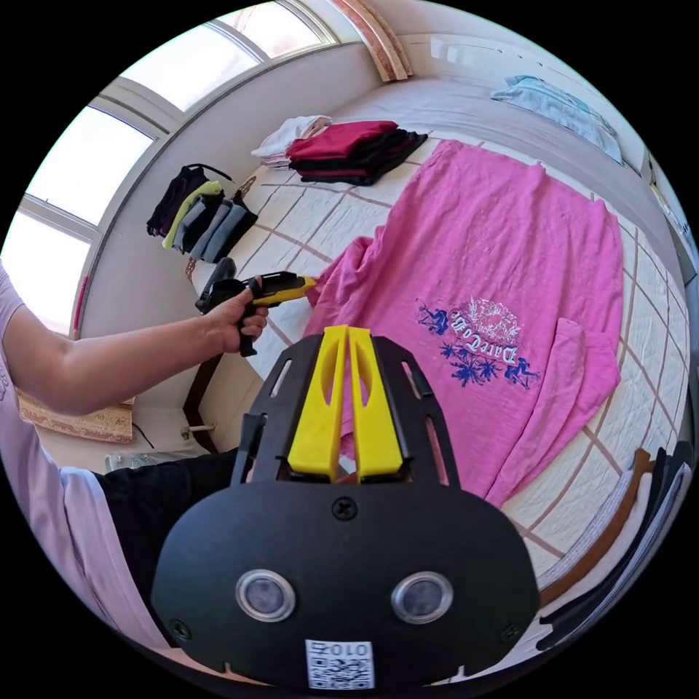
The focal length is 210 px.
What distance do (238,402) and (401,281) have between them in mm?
1586

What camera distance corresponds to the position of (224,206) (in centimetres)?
53.1

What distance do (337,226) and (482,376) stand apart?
48.0cm

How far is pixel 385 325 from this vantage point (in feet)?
1.221

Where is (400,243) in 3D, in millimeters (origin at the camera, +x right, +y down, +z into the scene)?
(103, -240, 390)

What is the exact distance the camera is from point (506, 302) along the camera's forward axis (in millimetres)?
299

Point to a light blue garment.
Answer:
(561, 102)

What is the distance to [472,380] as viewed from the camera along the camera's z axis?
0.995 ft

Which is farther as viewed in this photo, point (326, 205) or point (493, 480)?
point (326, 205)

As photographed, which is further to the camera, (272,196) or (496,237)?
(272,196)

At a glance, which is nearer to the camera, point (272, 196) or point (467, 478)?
point (467, 478)

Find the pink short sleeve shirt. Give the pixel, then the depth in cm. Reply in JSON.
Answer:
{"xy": [495, 262], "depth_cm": 31.4}

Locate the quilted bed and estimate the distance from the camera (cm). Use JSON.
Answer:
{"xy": [292, 218], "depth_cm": 54.9}

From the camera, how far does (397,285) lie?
14.86 inches

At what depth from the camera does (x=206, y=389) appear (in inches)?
67.02

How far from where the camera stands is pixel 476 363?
0.996ft

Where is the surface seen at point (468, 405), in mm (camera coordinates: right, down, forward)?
(192, 79, 298)

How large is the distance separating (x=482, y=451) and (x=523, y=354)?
0.576ft

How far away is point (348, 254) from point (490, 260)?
0.966 ft

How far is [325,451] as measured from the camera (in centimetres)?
6.4
